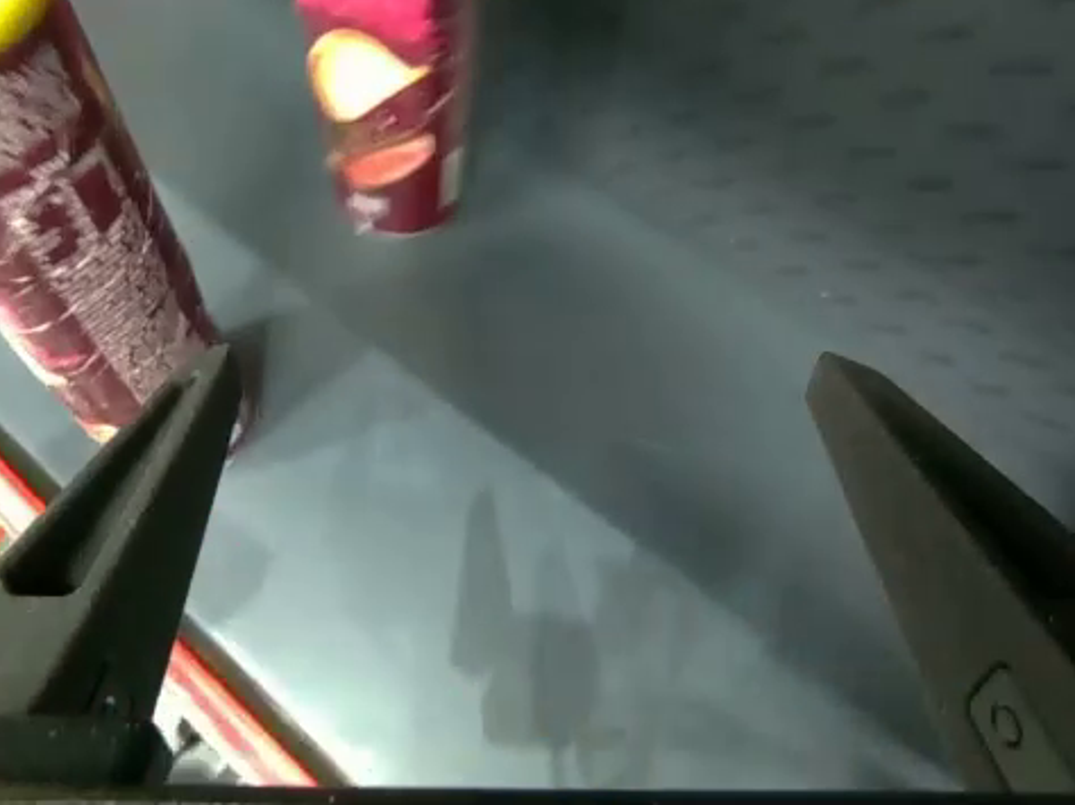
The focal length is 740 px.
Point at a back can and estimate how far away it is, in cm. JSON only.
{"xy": [386, 103], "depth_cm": 32.1}
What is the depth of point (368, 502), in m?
0.325
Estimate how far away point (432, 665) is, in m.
0.292
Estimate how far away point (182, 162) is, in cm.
41.4
